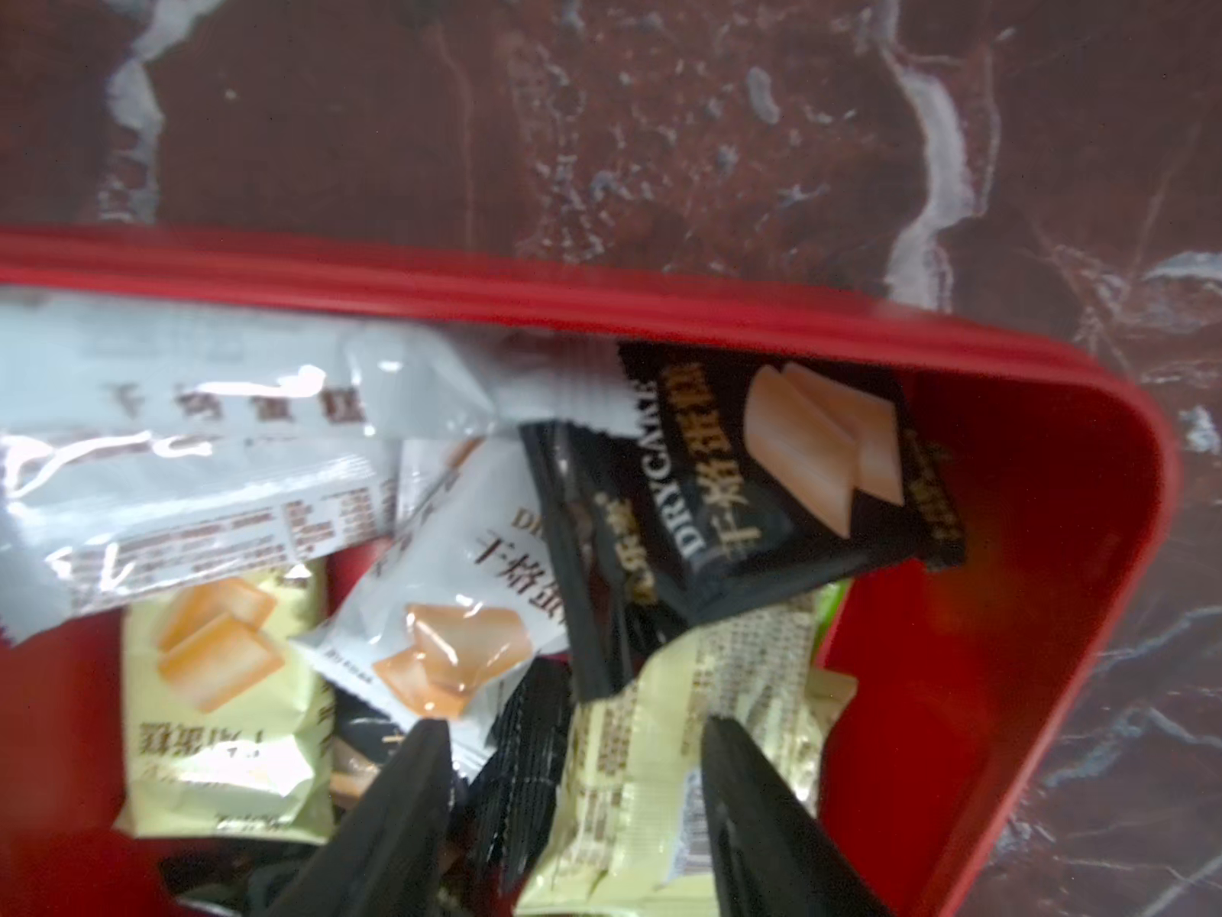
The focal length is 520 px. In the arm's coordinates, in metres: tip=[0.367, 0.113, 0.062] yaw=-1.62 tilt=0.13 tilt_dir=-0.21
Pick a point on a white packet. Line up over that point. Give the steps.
White packet: at (434, 635)
Where the gripper would land: (572, 582)
Gap right in the image ≈ -0.029 m
Gap up in the image ≈ 0.012 m (as if seen from straight overhead; perspective puts the point's pixel below the landing spot)
Image right, in the arm's axes = (cos(yaw), sin(yaw)) = (cos(-1.62), sin(-1.62)) = (-0.049, -0.999)
Image up, in the arm's axes = (-sin(yaw), cos(yaw)) = (0.999, -0.049)
Move = gap right * image right + gap up * image up = -0.029 * (-0.049, -0.999) + 0.012 * (0.999, -0.049) = (0.013, 0.028) m
New position = tip + move = (0.367, 0.113) + (0.013, 0.028) = (0.380, 0.141) m
Distance to move = sqrt(0.013^2 + 0.028^2) = 0.031 m
Lined up already (within 0.02 m)? 0.031 >= 0.02, so no
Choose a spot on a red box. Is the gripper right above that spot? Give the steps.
Red box: at (969, 647)
Where the gripper would land: (572, 582)
Gap right in the image ≈ 0.073 m
Gap up in the image ≈ 0.015 m (as if seen from straight overhead; perspective puts the point's pixel below the landing spot)
Image right, in the arm's axes = (cos(yaw), sin(yaw)) = (cos(-1.62), sin(-1.62)) = (-0.049, -0.999)
Image up, in the arm's axes = (-sin(yaw), cos(yaw)) = (0.999, -0.049)
Move = gap right * image right + gap up * image up = 0.073 * (-0.049, -0.999) + 0.015 * (0.999, -0.049) = (0.011, -0.074) m
New position = tip + move = (0.367, 0.113) + (0.011, -0.074) = (0.378, 0.039) m
Distance to move = sqrt(0.011^2 + (-0.074)^2) = 0.075 m
Lined up (within 0.02 m)? 0.075 >= 0.02, so no
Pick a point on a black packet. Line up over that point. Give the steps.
Black packet: at (689, 536)
Where the gripper would land: (572, 582)
Gap right in the image ≈ 0.017 m
Gap up in the image ≈ 0.042 m
Image right, in the arm's axes = (cos(yaw), sin(yaw)) = (cos(-1.62), sin(-1.62)) = (-0.049, -0.999)
Image up, in the arm's axes = (-sin(yaw), cos(yaw)) = (0.999, -0.049)
Move = gap right * image right + gap up * image up = 0.017 * (-0.049, -0.999) + 0.042 * (0.999, -0.049) = (0.041, -0.019) m
New position = tip + move = (0.367, 0.113) + (0.041, -0.019) = (0.408, 0.094) m
Distance to move = sqrt(0.041^2 + (-0.019)^2) = 0.045 m
Lined up already (within 0.02 m)? 0.045 >= 0.02, so no
